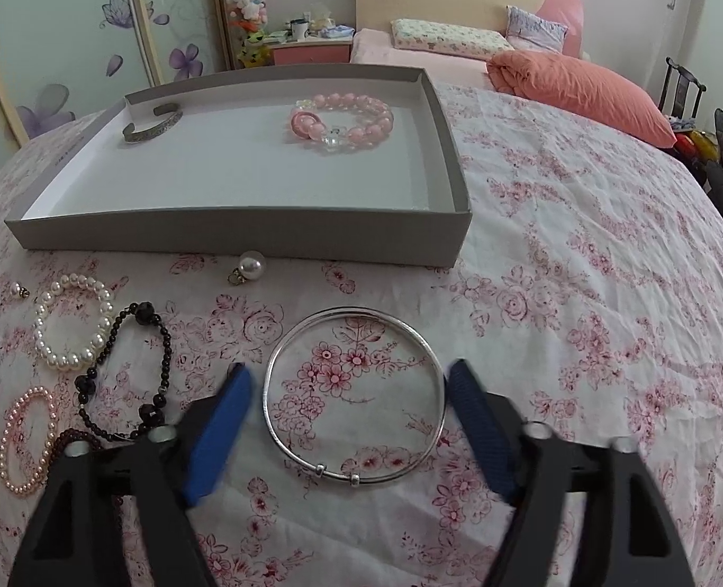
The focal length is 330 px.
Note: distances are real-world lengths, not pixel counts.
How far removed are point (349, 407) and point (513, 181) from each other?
18.1cm

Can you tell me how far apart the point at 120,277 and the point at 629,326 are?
28.3 centimetres

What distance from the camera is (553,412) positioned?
11.2 centimetres

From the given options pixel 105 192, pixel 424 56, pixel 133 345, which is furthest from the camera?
pixel 424 56

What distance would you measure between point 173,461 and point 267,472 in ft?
0.150

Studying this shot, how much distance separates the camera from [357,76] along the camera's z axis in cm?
24.8

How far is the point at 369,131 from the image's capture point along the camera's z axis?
207 mm

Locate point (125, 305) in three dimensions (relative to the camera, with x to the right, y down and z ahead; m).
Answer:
(-0.122, 0.007, 0.137)

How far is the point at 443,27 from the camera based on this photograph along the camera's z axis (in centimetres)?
132.5

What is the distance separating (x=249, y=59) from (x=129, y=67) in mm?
891

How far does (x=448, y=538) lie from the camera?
8.8cm

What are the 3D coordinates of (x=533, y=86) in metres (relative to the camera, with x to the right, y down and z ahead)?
(0.539, -0.630, 0.753)

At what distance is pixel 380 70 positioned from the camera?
0.242 metres

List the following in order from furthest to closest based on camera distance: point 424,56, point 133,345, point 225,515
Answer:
1. point 424,56
2. point 133,345
3. point 225,515

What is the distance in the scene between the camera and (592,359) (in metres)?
0.125

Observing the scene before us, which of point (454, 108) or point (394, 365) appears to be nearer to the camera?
point (394, 365)

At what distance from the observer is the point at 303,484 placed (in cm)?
9.9

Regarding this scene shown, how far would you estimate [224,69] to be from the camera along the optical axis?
5.460 ft

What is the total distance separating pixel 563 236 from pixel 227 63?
2386 mm

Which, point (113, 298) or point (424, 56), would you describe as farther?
point (424, 56)

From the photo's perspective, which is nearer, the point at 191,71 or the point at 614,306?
the point at 614,306

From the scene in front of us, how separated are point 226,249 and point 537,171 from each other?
218mm

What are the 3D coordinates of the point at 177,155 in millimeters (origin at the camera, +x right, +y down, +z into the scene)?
(-145, -108, 211)
